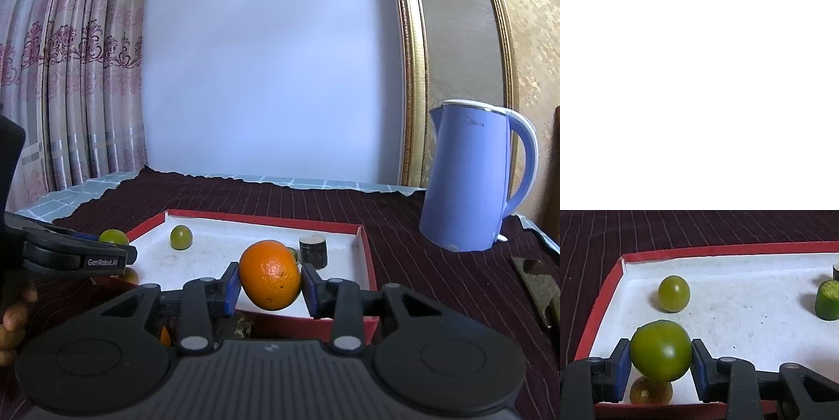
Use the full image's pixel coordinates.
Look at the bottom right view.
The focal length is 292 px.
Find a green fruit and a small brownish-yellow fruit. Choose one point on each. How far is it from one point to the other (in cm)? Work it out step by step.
Green fruit: pixel (661, 351), depth ≈ 13.0 cm
Small brownish-yellow fruit: pixel (651, 392), depth ≈ 18.1 cm
Gap in the image plane ≈ 4.2 cm
Depth gap = 18.1 − 13.0 = 5.1 cm
Distance = √(gap in the image plane² + depth gap²) = √(4.2² + 5.1²) = 6.6 cm
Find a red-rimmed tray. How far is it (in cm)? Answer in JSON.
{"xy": [749, 249], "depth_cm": 31.2}
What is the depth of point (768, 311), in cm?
26.5
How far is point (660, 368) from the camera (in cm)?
12.9
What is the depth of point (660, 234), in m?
0.44
